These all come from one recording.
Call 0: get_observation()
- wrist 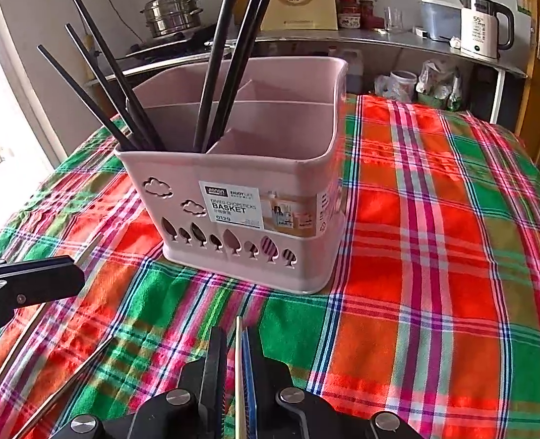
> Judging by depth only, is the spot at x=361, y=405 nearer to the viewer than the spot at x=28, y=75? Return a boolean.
true
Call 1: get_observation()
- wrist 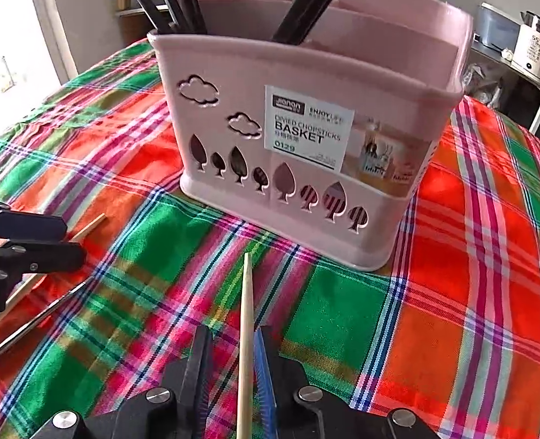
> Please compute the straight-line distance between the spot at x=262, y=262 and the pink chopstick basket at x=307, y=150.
6.5 cm
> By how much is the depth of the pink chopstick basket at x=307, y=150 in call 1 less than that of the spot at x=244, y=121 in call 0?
5.7 cm
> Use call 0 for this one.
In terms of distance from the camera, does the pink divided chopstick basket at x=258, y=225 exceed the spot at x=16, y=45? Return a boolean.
false
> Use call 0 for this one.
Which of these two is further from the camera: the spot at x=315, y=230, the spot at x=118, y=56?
the spot at x=118, y=56
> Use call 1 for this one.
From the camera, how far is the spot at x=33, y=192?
20.4 cm
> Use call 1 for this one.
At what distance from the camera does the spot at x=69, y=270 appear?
15.2 cm
